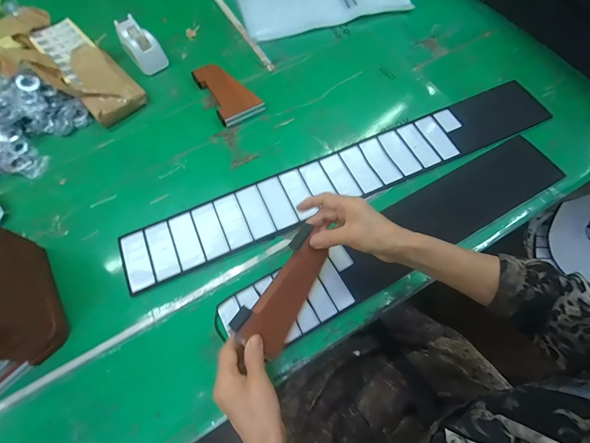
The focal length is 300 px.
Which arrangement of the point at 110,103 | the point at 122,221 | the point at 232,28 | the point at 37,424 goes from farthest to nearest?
the point at 232,28 → the point at 110,103 → the point at 122,221 → the point at 37,424

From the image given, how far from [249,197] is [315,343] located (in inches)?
9.24

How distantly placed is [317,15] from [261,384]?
72.5cm

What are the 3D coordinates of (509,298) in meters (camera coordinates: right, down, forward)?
(0.224, 0.080, 0.308)

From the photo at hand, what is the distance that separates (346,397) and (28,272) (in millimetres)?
490

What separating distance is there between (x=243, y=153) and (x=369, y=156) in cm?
21.5

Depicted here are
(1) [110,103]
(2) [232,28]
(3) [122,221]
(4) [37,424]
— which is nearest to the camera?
(4) [37,424]

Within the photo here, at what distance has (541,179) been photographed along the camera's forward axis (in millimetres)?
477

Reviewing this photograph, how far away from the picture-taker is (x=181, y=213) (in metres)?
0.464

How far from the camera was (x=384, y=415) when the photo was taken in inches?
16.71

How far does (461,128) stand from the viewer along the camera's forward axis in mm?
516

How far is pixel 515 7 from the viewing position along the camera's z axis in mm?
613

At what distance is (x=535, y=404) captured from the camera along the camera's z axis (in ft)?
0.707

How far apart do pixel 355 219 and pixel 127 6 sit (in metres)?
0.797

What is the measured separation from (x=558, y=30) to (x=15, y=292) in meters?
0.977

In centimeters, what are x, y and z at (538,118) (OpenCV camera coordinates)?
(42.6, -17.9, 51.7)

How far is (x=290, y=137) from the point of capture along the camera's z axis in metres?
0.528

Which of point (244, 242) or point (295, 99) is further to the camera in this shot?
point (295, 99)

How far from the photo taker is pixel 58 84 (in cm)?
54.3

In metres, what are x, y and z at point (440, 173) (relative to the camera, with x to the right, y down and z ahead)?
(0.236, -0.078, 0.481)

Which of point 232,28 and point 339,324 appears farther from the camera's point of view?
point 232,28

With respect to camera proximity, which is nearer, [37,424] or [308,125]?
[37,424]

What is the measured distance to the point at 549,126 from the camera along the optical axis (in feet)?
1.649
